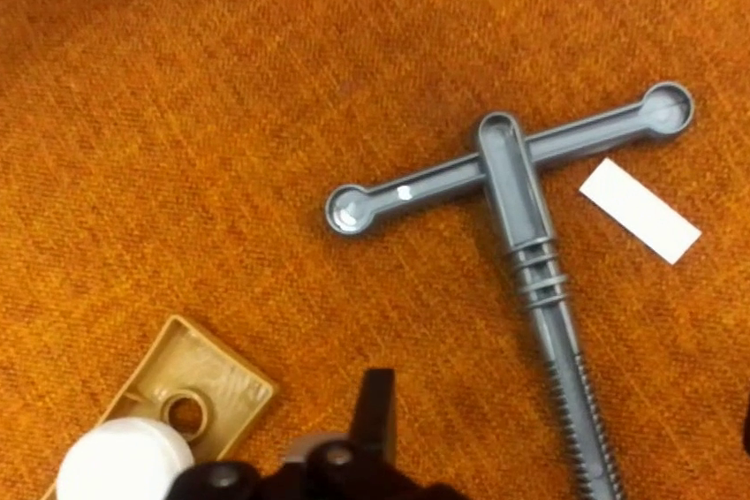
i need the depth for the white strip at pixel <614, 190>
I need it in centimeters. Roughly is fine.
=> 20 cm
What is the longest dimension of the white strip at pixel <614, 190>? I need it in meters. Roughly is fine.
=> 0.04 m
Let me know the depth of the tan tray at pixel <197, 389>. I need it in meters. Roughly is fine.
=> 0.20 m
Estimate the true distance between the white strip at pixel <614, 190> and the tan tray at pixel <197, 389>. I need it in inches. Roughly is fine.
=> 6 in
